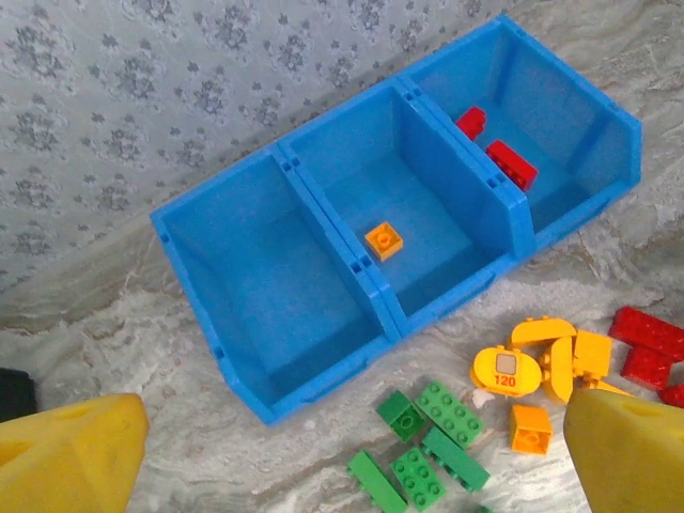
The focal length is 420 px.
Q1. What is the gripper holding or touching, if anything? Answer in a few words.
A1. Nothing, it's empty

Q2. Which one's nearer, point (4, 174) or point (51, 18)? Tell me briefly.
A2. point (51, 18)

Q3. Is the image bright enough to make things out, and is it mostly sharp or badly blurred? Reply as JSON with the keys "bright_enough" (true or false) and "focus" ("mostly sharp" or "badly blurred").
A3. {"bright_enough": true, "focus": "mostly sharp"}

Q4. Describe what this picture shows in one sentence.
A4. Two yellow gripper fingers frame a marble-patterned surface with three joined blue bins, two of them holding a few toy bricks, and loose green, orange-yellow and red bricks lying nearby.

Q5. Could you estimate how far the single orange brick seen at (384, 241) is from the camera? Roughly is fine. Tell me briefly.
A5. Looks like 0.49 metres.

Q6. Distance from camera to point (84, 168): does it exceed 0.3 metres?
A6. Yes.

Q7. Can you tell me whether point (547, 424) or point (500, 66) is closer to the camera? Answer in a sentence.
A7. Pretty sure it's point (547, 424).

